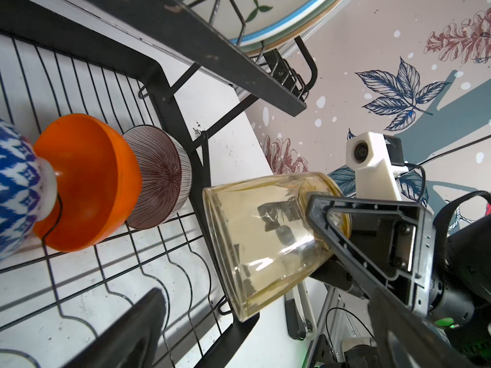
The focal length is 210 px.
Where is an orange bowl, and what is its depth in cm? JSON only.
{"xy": [89, 154], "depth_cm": 20.2}
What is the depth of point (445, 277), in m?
0.18
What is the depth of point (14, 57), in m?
0.23
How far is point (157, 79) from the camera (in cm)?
36.3
